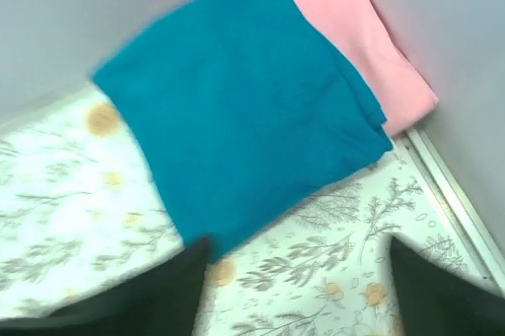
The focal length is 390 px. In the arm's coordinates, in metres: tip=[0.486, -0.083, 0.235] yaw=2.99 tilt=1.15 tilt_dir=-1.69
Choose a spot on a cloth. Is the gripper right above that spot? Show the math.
Cloth: pixel (235, 67)
Spot straight below the gripper: (319, 277)
Gap right in the image ~ -0.070 m
Gap up in the image ~ 0.178 m
Image right, in the arm's axes = (cos(yaw), sin(yaw)) = (cos(2.99), sin(2.99)) = (-0.989, 0.151)
Image up, in the arm's axes = (-sin(yaw), cos(yaw)) = (-0.151, -0.989)
Move = gap right * image right + gap up * image up = -0.070 * (-0.989, 0.151) + 0.178 * (-0.151, -0.989) = (0.042, -0.187) m
New position = tip + move = (0.486, -0.083) + (0.042, -0.187) = (0.528, -0.270) m
Length of the move = sqrt(0.042**2 + (-0.187)**2) = 0.192 m
Lined up (within 0.02 m)? 0.192 >= 0.02, so no
